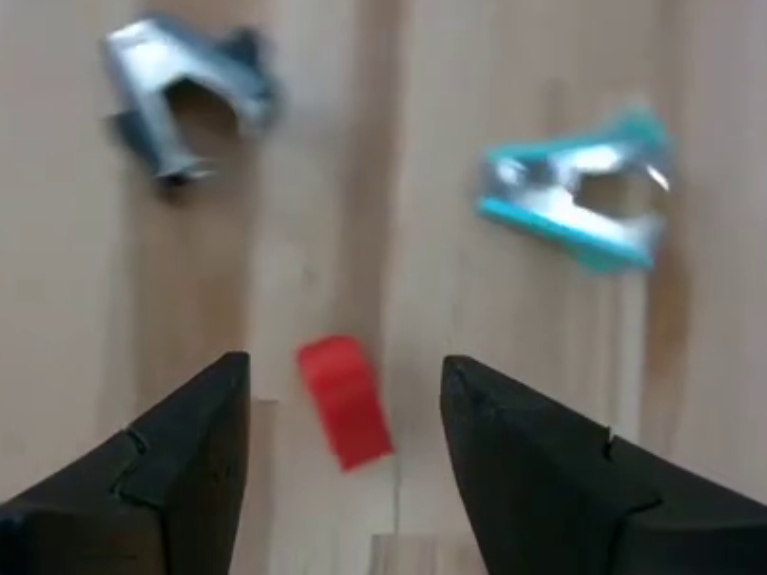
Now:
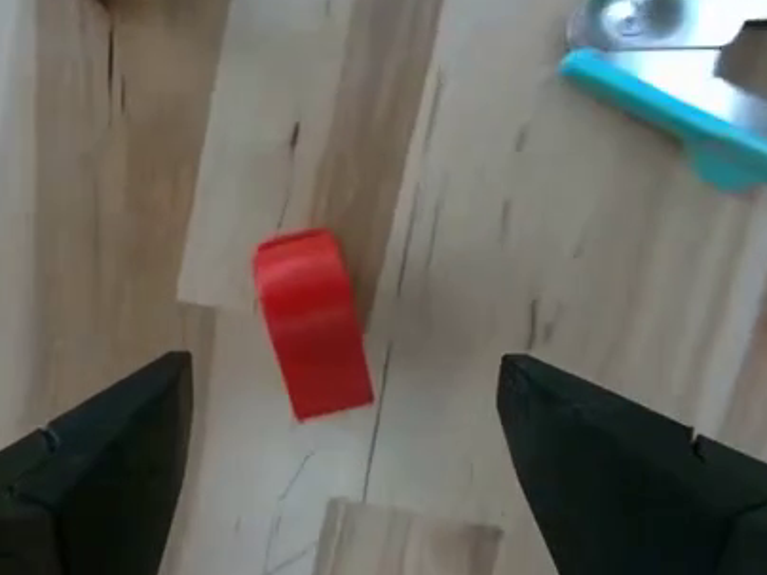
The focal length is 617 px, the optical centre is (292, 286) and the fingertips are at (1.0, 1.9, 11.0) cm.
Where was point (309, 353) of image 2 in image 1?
[345, 418]
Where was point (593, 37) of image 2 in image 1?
[491, 188]
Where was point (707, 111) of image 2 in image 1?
[572, 226]
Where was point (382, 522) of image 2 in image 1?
[414, 550]
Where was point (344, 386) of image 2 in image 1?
[373, 439]
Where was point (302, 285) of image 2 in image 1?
[337, 372]
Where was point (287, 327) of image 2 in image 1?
[328, 399]
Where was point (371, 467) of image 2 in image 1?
[399, 505]
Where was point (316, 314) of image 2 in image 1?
[348, 390]
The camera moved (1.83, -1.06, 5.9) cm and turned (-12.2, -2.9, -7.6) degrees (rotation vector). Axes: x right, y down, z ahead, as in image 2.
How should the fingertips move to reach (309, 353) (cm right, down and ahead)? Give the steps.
Same point in image 1: (345, 418)
Lens distortion: small
Without the rotation = (345, 418) rotated by (12.2, 2.9, 7.6) degrees = (366, 293)
Disparity in y = 293 - 353 = -60 px
Pixels from centre = 293 - 286 = 7 px
Depth = (focal length * move down - pixels from centre * move ahead) / disparity = (617 * (-1.06) - 7 * 5.9) / (-60) = (-654.02 - 41.3) / (-60) = -695.32 / (-60) = 11.6 cm
Right of the camera = (x - centre x) * depth / focal length = (309 - 292) * 11.6 / 617 = 0.3 cm
Down from the camera = (y - centre y) * depth / focal length = (353 - 286) * 11.6 / 617 = 1.3 cm
Offset = (right, down, depth) - fingertips = (0.3, 1.3, 11.6) - (1.0, 1.9, 11.0) = (-0.7, -0.6, 0.6) cm
Is that point where the fingertips would close? maybe
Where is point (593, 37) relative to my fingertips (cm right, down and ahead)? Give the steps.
Same point in image 1: (491, 188)
Lens distortion: small, but the point shifts too little to triangulate reliably
Estimated depth ≈ 12.4 cm
Right of the camera = (x - centre x) * depth / focal length = (593 - 292) * 12.4 / 617 = 6.0 cm
Down from the camera = (y - centre y) * depth / focal length = (37 - 286) * 12.4 / 617 = -5.0 cm
Offset = (right, down, depth) - fingertips = (6.0, -5.0, 12.4) - (1.0, 1.9, 11.0) = (5.0, -6.9, 1.4) cm
Is that point where the fingertips would close? no
